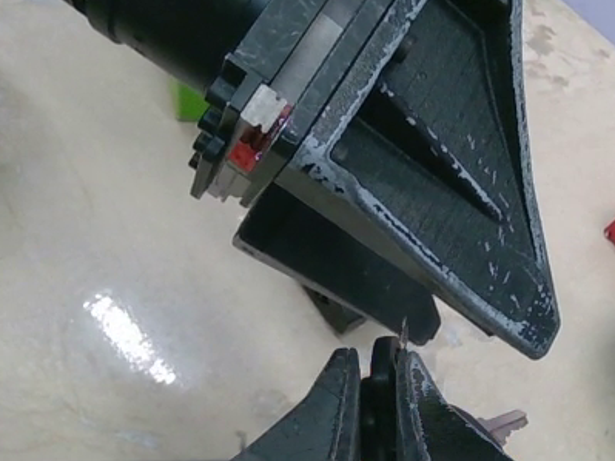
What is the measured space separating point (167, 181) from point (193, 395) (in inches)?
5.98

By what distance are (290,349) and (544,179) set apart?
26.5cm

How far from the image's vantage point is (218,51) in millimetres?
160

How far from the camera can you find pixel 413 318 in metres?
0.216

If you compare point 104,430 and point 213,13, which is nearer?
point 213,13

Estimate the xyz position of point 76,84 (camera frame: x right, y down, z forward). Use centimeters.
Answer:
(-16.1, -10.2, 46.3)

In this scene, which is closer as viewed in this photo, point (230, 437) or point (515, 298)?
point (515, 298)

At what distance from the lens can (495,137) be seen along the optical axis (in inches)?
5.72

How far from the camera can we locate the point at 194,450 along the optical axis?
33.5 centimetres

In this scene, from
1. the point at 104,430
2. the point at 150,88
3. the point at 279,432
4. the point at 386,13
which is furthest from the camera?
the point at 150,88

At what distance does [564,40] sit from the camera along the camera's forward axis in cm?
60.0

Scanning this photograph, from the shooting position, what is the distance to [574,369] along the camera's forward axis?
397 millimetres

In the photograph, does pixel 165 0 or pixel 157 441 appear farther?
pixel 157 441

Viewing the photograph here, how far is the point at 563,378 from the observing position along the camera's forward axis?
392mm

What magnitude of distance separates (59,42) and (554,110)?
1.337 feet

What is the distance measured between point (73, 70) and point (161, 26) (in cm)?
34.0

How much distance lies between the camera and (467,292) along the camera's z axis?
138 millimetres

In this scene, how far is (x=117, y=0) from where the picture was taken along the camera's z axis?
16.1 cm

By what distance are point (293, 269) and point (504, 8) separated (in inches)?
4.19

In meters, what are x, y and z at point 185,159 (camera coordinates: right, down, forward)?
(-0.083, -0.048, 0.442)

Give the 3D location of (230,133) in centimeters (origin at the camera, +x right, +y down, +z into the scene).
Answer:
(-1.7, -2.2, 14.3)

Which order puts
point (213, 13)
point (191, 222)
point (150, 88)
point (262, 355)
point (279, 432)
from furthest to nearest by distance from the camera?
point (150, 88) > point (191, 222) > point (262, 355) > point (213, 13) > point (279, 432)

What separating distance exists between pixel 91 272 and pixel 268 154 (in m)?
0.294
